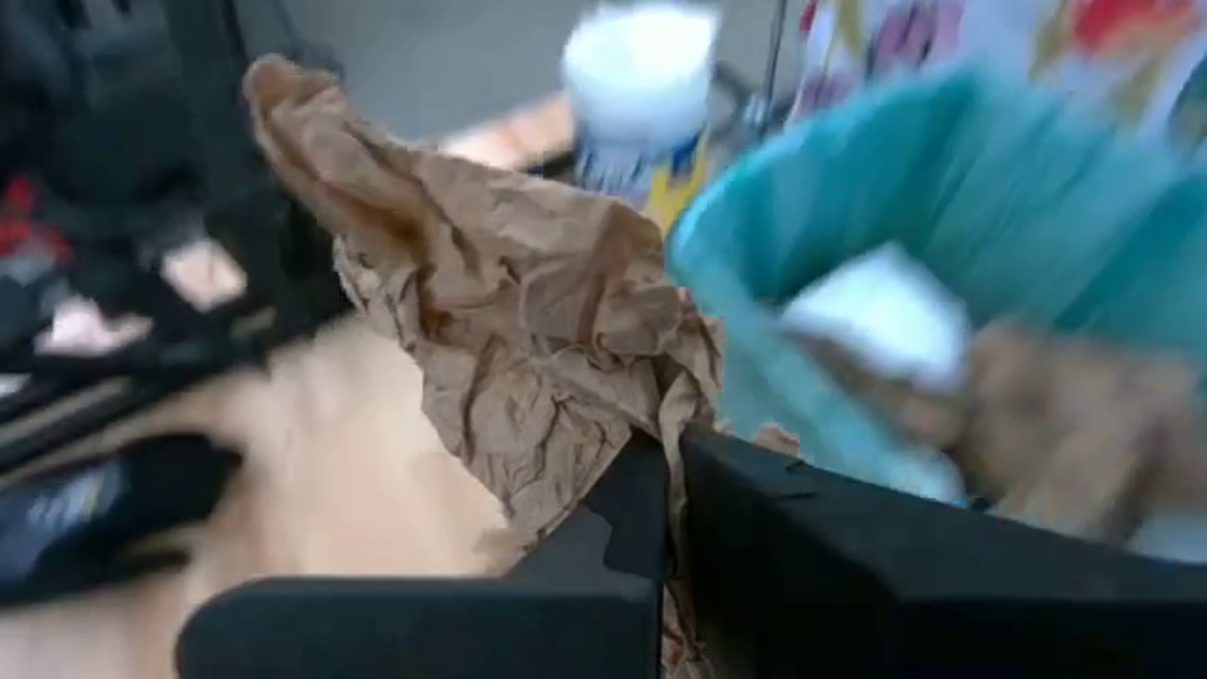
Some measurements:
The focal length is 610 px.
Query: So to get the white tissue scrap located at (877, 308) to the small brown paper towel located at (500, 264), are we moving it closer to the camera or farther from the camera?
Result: closer
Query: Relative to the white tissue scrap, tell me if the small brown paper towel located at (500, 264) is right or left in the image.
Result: left
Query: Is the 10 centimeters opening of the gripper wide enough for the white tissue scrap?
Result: yep
